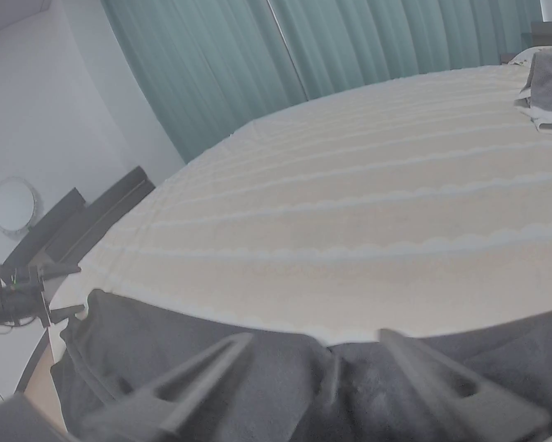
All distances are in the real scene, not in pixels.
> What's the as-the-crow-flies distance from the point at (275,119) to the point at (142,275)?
898 millimeters
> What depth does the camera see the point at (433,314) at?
103 millimeters
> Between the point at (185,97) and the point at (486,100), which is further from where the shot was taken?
the point at (185,97)
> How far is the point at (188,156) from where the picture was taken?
2333 millimeters
